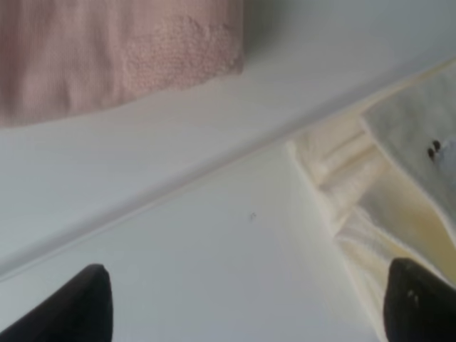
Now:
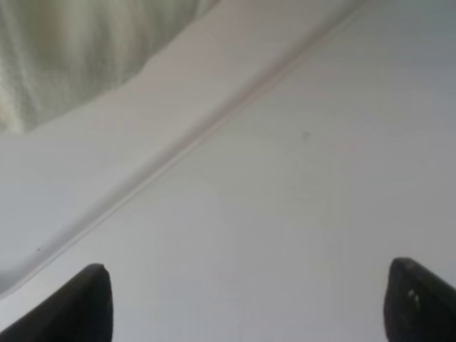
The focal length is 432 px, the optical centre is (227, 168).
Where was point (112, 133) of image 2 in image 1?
[64, 179]
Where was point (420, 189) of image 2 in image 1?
[339, 284]
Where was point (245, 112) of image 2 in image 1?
[198, 184]
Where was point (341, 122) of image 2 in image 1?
[282, 210]
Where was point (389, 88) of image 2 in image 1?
[327, 189]
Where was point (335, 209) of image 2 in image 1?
[263, 289]
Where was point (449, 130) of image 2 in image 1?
[371, 235]
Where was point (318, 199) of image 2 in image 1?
[248, 277]
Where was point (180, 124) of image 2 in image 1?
[134, 183]
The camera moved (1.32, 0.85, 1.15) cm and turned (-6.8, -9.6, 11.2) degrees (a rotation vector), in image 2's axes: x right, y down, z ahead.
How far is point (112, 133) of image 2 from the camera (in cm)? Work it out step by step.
Same point in image 1: (64, 179)
Lens distortion: small
Without the rotation = (64, 179) rotated by (6.8, 9.6, -11.2) degrees = (142, 152)
Parallax in x = 142 − 112 = 30 px
Pixels from centre = 142 − 227 = -85 px
Depth = (focal length × move right − pixels from centre × move ahead) ÷ parallax = (432 × 1.32 − (-85) × 1.15) ÷ 30 = (570.24 − (-97.75)) ÷ 30 = 667.99 ÷ 30 = 22.3 cm
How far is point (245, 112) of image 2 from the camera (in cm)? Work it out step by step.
Same point in image 1: (198, 184)
Lens distortion: small
Without the rotation = (198, 184) rotated by (6.8, 9.6, -11.2) degrees = (269, 131)
Parallax in x = 269 − 245 = 24 px
Pixels from centre = 269 − 227 = 42 px
Depth = (focal length × move right − pixels from centre × move ahead) ÷ parallax = (432 × 1.32 − 42 × 1.15) ÷ 24 = (570.24 − 48.3) ÷ 24 = 521.94 ÷ 24 = 21.7 cm
